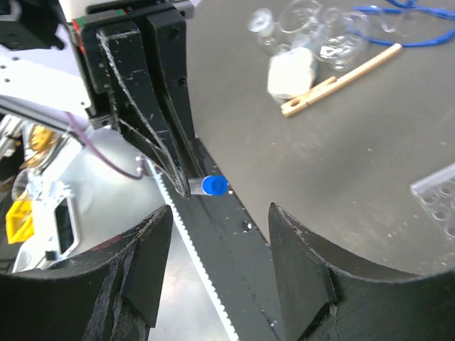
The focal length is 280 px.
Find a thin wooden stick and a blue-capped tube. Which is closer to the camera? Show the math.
Thin wooden stick: pixel (394, 50), depth ≈ 37.1 cm
Blue-capped tube: pixel (212, 185), depth ≈ 17.9 cm
Comparison: 17.9 < 37.1
Answer: blue-capped tube
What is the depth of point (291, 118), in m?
0.45
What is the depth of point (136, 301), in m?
0.09
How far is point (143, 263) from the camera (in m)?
0.10
